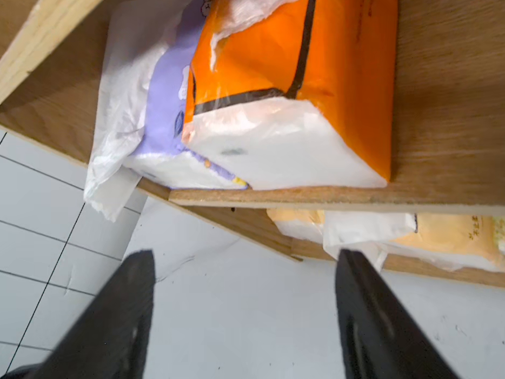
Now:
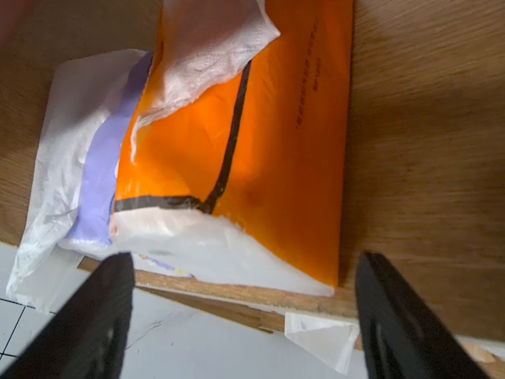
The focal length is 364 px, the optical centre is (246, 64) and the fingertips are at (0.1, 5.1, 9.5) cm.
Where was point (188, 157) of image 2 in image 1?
[264, 63]
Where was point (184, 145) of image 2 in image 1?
[258, 54]
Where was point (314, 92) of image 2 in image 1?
[369, 17]
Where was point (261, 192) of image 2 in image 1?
[333, 87]
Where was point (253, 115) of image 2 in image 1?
[323, 27]
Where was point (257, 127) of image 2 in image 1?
[327, 36]
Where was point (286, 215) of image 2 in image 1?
[351, 113]
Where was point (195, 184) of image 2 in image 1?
[277, 80]
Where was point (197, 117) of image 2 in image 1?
[268, 32]
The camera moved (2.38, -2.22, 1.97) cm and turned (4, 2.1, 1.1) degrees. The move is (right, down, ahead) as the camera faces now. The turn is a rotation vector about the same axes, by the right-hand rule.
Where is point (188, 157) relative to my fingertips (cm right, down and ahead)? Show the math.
Same point in image 1: (264, 63)
Lens distortion: small, but non-square pixels can throw off triangulation
Estimated depth ≈ 13.2 cm
Right of the camera ≈ -2.1 cm
Down from the camera ≈ 3.2 cm
Offset = (right, down, depth) - fingertips = (-2.1, 3.2, 13.2) - (0.1, 5.1, 9.5) = (-2.2, -1.9, 3.7) cm
Between the fingers? no
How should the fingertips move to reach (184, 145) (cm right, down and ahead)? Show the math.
Same point in image 1: (258, 54)
Lens distortion: small, but non-square pixels can throw off triangulation
Estimated depth ≈ 13.5 cm
Right of the camera ≈ -2.3 cm
Down from the camera ≈ 2.8 cm
Offset = (right, down, depth) - fingertips = (-2.3, 2.8, 13.5) - (0.1, 5.1, 9.5) = (-2.4, -2.3, 4.0) cm
Between the fingers? no
